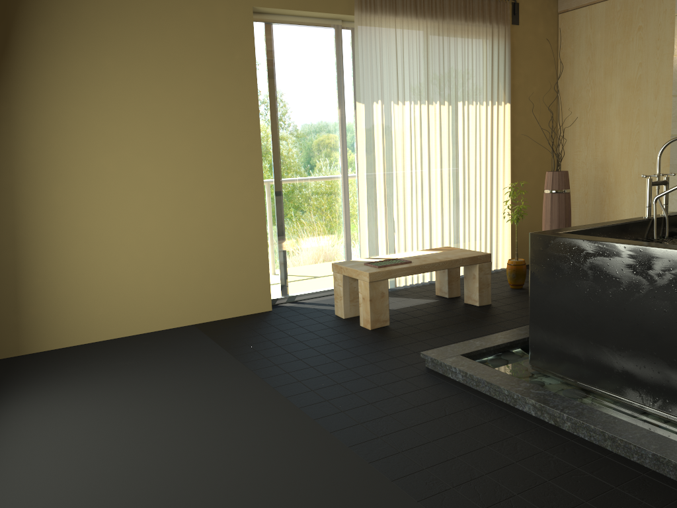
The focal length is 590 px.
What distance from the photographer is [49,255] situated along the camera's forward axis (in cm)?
384

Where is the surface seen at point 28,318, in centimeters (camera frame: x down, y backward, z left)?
(48, -382, 202)

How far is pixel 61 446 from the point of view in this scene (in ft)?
8.29

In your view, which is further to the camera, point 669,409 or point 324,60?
point 324,60

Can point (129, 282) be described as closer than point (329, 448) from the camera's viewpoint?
No

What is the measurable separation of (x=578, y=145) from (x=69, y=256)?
15.6 ft

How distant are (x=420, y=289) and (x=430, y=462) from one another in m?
2.97

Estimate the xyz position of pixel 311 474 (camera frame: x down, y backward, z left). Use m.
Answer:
(0.86, -2.21, 0.10)

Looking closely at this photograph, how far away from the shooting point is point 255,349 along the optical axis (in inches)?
146

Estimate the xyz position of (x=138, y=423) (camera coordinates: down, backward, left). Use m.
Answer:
(0.83, -2.73, 0.93)

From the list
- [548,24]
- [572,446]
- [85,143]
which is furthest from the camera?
[548,24]

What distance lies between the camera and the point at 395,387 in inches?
118

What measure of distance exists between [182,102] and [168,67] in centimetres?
25

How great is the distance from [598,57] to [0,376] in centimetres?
555

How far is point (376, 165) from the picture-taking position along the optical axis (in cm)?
497

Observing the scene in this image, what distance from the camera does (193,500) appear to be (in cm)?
207

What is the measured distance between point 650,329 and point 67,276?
3.44 meters

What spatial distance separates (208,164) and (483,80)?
274 cm

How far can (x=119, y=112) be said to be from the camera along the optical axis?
3.96 meters

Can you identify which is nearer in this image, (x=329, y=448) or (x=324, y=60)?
(x=329, y=448)

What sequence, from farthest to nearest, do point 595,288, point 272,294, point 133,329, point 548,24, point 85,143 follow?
point 548,24, point 272,294, point 133,329, point 85,143, point 595,288

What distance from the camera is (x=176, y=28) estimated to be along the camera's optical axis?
4.09 meters

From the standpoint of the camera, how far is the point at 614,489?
6.64ft
